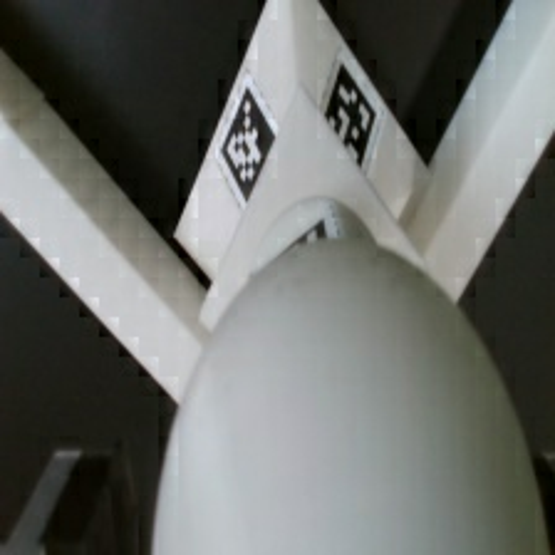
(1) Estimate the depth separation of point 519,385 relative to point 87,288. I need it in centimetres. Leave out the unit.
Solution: 5.3
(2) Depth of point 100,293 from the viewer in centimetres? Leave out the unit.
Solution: 16.6
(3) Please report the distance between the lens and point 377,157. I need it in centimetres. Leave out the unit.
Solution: 17.0
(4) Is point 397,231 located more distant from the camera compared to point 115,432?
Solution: no
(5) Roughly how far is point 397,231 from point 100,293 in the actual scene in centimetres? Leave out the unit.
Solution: 12.1
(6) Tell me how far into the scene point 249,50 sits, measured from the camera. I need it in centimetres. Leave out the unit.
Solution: 16.7
